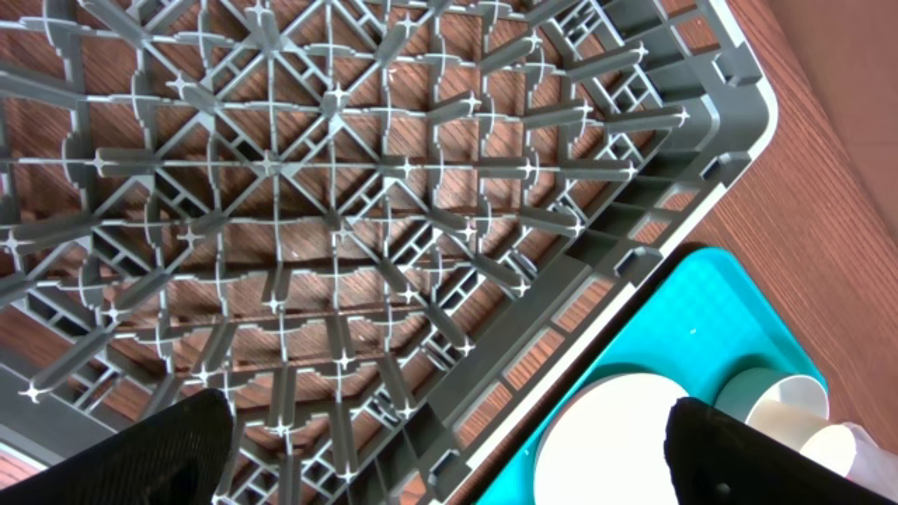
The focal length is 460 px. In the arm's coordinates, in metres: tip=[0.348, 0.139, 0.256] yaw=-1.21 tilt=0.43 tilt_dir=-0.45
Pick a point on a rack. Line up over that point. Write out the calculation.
Rack: pixel (351, 211)
Spot straight below the gripper: (340, 243)
Gap right in the picture ≈ 0.009 m
Gap up in the picture ≈ 0.023 m
Picture right, in the arm's axes = (cos(yaw), sin(yaw)) = (cos(-1.21), sin(-1.21)) = (0.353, -0.936)
Picture up, in the arm's axes = (-sin(yaw), cos(yaw)) = (0.936, 0.353)
Move = gap right * picture right + gap up * picture up = 0.009 * (0.353, -0.936) + 0.023 * (0.936, 0.353) = (0.025, 0.000) m
Goal = tip + move = (0.348, 0.139) + (0.025, 0.000) = (0.373, 0.139) m
Distance to move = sqrt(0.025^2 + 0.000^2) = 0.025 m
Lined up before moving (within 0.02 m)? 0.025 >= 0.02, so no
